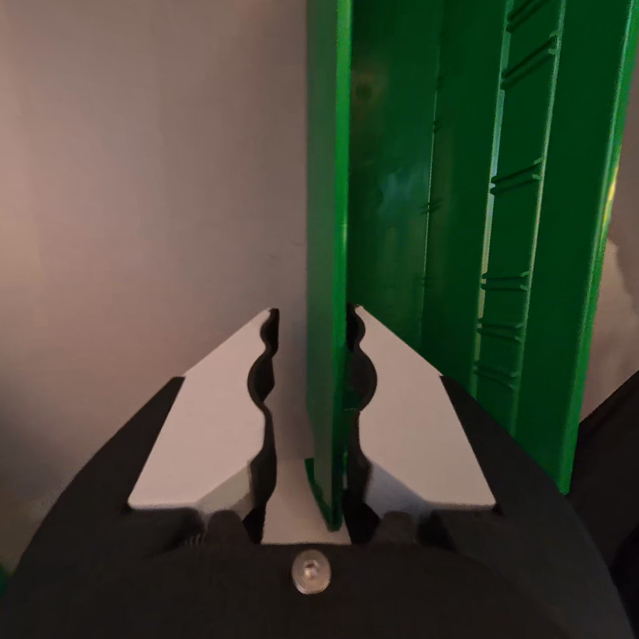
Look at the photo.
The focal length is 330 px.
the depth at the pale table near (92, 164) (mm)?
173 millimeters
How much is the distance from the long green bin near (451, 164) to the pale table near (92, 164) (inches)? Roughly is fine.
8 inches
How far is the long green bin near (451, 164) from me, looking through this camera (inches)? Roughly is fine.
8 inches
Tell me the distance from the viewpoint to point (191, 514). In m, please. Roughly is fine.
0.06 meters
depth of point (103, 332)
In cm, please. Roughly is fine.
18 centimeters
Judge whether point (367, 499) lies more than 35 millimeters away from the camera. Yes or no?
Yes
